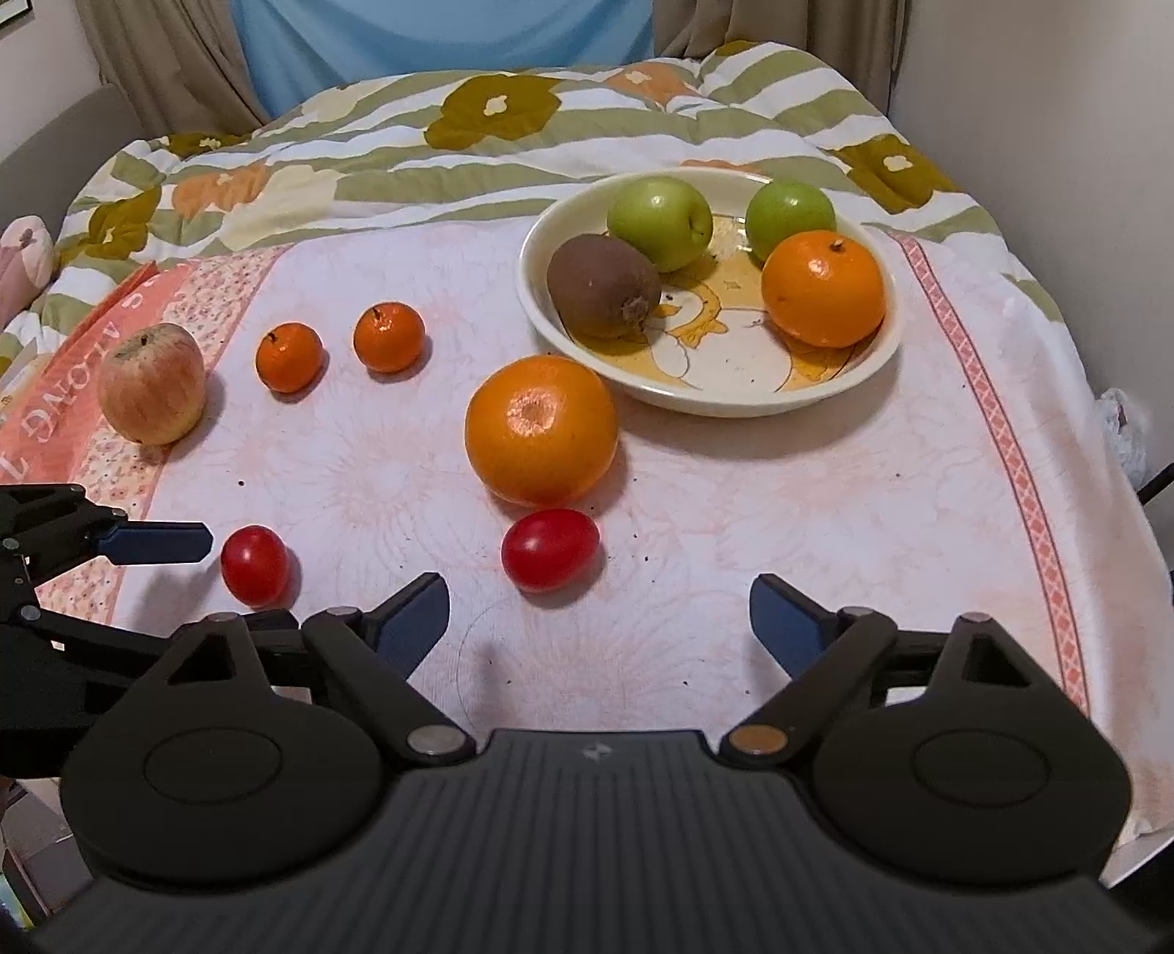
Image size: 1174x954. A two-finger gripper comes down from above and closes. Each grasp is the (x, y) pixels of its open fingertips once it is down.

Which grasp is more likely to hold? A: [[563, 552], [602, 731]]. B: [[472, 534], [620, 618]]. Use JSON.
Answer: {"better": "B", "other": "finger_hits_object"}

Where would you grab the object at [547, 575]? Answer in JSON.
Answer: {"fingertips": [[536, 508], [575, 619]]}

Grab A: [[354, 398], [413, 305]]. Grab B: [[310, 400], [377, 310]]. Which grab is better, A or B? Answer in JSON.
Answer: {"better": "A", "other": "slips"}

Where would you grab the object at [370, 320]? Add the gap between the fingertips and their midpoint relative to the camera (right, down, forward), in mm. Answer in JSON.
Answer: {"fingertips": [[346, 347], [422, 379]], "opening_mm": 58, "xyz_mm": [-107, -47, 258]}

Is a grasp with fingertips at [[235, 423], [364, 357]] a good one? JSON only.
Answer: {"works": false, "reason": "slips"}

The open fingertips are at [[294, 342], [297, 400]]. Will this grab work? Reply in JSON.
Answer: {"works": true}

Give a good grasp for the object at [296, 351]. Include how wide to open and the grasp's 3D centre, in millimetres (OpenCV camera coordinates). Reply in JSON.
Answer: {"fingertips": [[247, 388], [346, 345]], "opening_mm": 63, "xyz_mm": [-161, -48, 262]}

